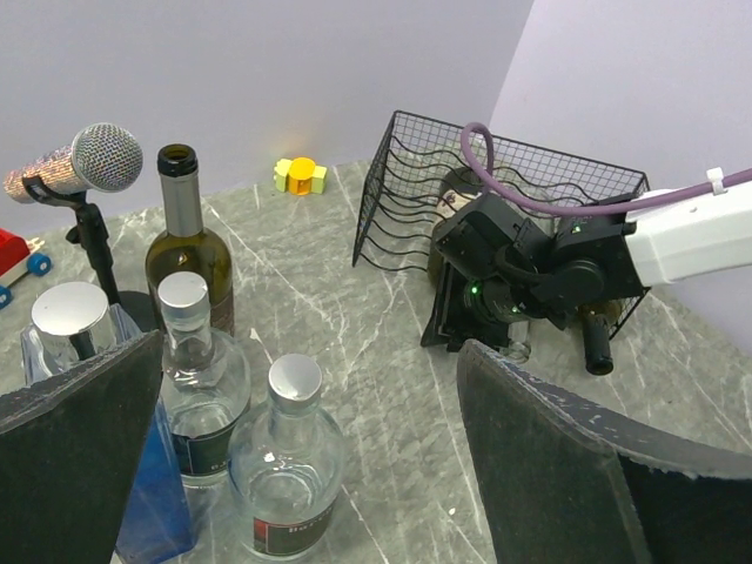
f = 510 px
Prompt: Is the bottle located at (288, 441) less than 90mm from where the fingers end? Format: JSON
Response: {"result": false}

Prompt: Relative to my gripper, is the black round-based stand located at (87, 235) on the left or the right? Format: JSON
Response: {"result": "left"}

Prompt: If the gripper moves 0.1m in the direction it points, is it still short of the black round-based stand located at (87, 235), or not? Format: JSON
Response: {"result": true}

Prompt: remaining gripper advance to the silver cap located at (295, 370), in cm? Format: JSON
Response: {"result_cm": 7.5}

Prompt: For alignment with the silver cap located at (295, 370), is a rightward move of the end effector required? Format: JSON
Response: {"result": false}

